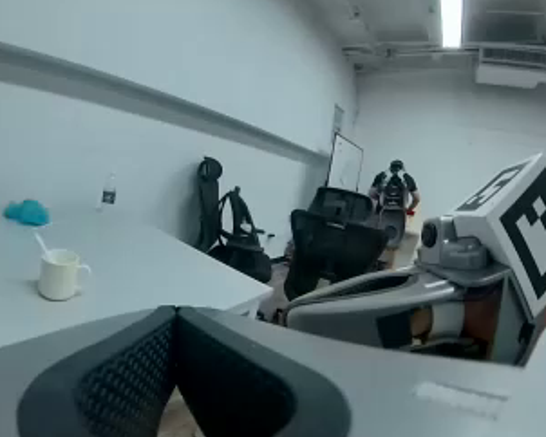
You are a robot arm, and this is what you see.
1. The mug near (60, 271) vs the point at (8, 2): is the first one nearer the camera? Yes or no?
Yes
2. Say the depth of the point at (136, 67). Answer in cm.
The point at (136, 67) sits about 117.4 cm away.
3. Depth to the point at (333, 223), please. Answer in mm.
It's about 1417 mm away.
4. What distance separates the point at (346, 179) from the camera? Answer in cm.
Estimated at 378.3 cm.
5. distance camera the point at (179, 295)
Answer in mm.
Looks like 668 mm.
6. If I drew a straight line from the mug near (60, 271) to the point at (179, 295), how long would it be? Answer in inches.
Somewhere around 12.1 in.
